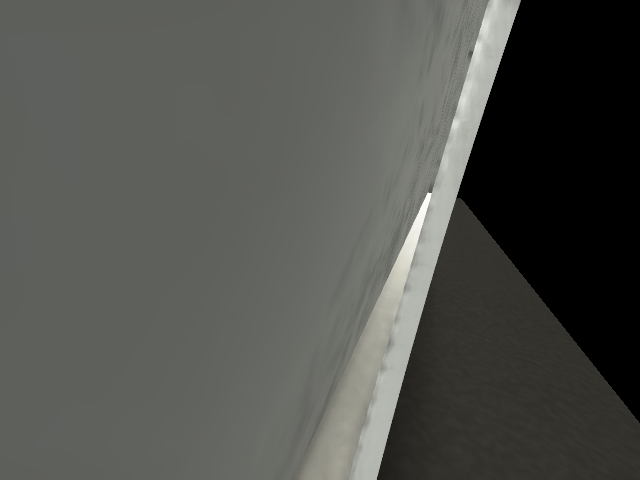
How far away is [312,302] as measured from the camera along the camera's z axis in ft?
2.238

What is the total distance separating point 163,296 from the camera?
25.0 cm

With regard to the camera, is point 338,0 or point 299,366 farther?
point 299,366

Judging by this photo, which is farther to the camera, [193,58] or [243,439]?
[243,439]

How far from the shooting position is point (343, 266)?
35.09 inches

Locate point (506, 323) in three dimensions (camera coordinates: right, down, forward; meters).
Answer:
(1.476, 0.661, 2.746)

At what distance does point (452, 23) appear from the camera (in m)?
2.027

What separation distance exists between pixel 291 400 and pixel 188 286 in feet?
1.869

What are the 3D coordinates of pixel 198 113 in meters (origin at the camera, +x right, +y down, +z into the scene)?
(-0.081, -0.084, 0.231)

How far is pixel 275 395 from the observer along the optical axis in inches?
24.20

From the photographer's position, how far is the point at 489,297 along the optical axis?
3.271 metres

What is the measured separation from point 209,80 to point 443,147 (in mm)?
15534

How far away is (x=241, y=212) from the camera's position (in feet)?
1.055

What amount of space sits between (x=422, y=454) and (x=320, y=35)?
1461 mm

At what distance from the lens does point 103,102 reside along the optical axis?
0.548ft

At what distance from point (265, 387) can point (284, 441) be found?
0.348 metres

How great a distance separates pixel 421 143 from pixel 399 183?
2.802 feet

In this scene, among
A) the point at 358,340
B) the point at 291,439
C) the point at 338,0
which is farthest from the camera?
the point at 358,340

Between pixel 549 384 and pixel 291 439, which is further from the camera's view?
pixel 549 384

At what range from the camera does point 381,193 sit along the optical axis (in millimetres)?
1184

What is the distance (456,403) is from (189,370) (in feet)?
5.544

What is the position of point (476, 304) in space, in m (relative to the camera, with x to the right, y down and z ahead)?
(1.361, 0.561, 3.017)

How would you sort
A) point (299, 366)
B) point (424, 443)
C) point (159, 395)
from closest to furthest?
point (159, 395)
point (299, 366)
point (424, 443)
